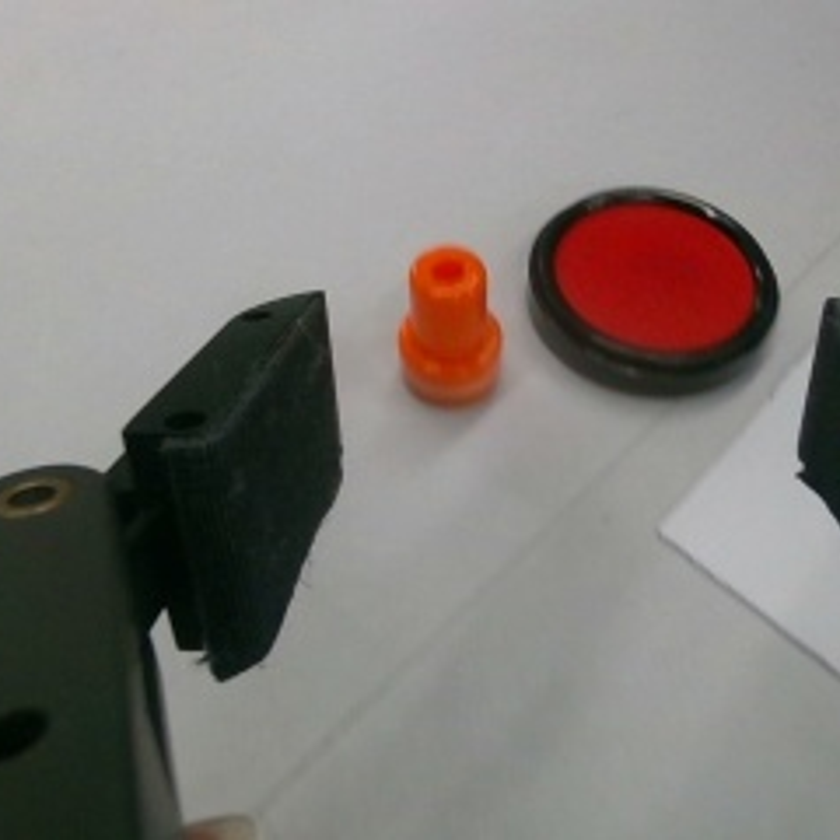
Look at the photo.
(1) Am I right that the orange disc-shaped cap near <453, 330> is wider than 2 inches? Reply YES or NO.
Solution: NO.
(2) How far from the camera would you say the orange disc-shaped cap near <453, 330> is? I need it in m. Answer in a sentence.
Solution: The z-distance from the camera to the orange disc-shaped cap near <453, 330> is 0.179 meters.
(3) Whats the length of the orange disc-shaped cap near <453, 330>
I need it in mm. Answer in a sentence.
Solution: In the real world, the longest dimension of the orange disc-shaped cap near <453, 330> is about 36 millimeters.
